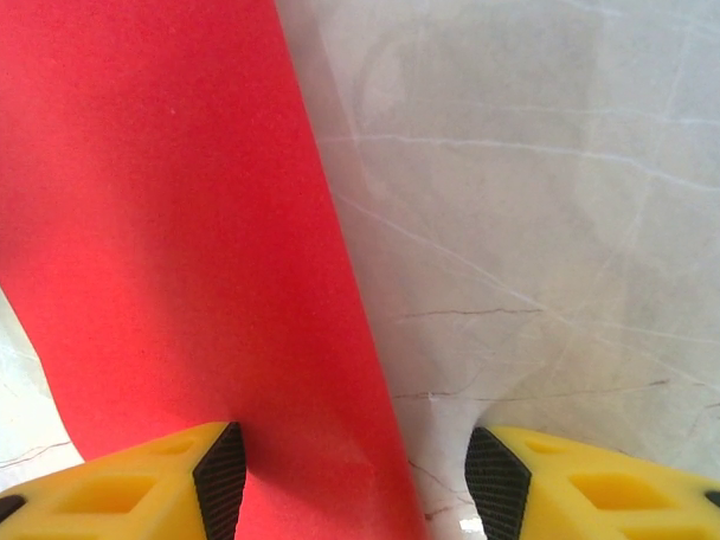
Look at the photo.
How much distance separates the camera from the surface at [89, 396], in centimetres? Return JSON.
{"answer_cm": 10.9}
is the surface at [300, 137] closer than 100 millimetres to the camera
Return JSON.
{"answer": true}
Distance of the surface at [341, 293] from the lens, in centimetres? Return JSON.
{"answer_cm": 8.4}
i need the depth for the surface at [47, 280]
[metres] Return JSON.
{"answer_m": 0.100}
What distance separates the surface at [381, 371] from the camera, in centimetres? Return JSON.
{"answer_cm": 8.9}
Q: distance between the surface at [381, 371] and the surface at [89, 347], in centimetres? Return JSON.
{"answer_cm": 6.6}
